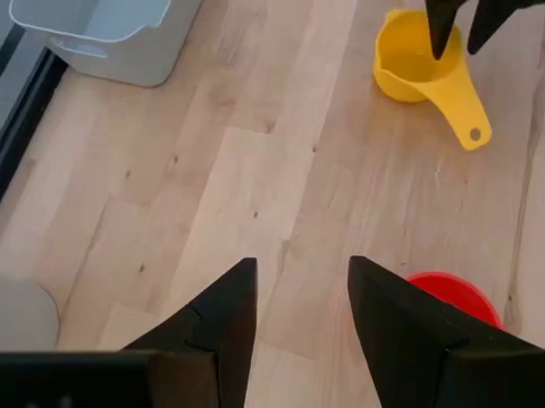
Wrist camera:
Sliding the yellow measuring cup at (438, 86) straight sideways out of the frame, which way is the shorter trip, left or right? right
If the photo were read like a map with north at the top, which of the yellow measuring cup at (438, 86) or the red cup at (442, 283) would be further south? the red cup
If this image were a map with north pointing up, which of the red cup at (442, 283) or the yellow measuring cup at (438, 86) would lie further north? the yellow measuring cup
